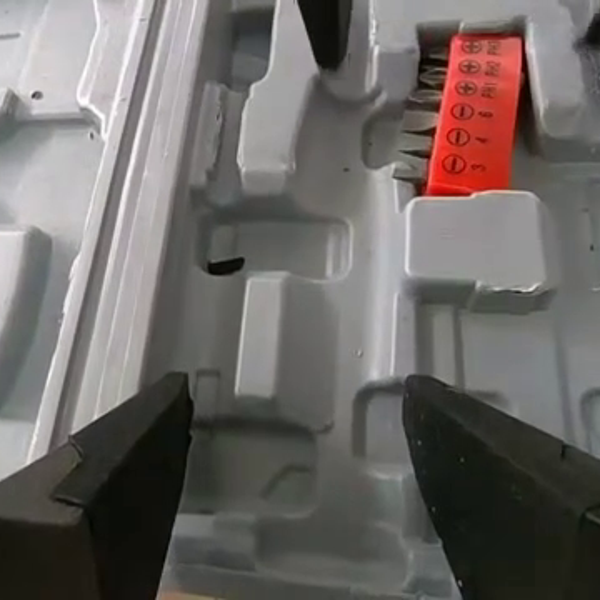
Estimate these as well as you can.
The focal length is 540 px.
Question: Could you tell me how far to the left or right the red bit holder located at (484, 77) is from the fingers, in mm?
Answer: 44 to the right

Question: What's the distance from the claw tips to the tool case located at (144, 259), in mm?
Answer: 42

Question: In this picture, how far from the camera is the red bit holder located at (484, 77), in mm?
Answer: 122

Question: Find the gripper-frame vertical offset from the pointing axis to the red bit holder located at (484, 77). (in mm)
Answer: 62 up

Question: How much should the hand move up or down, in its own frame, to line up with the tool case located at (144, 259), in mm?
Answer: 26 up

